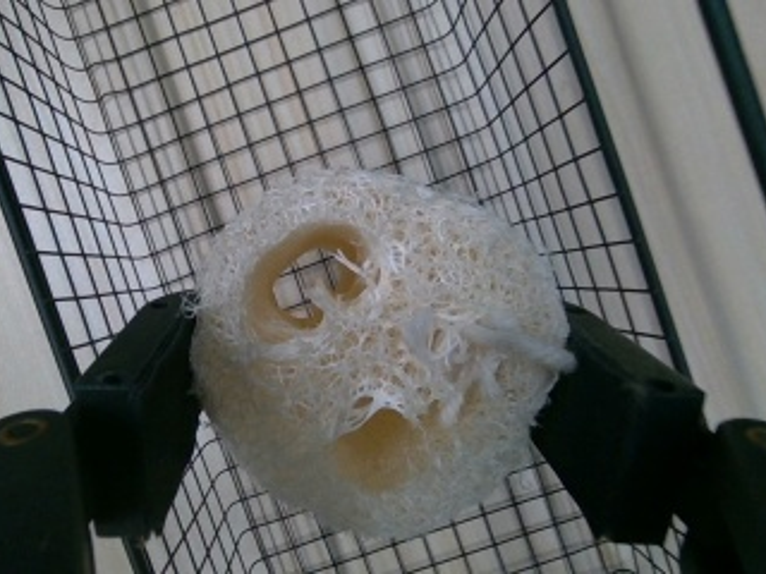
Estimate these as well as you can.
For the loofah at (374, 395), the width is 52 millimetres.
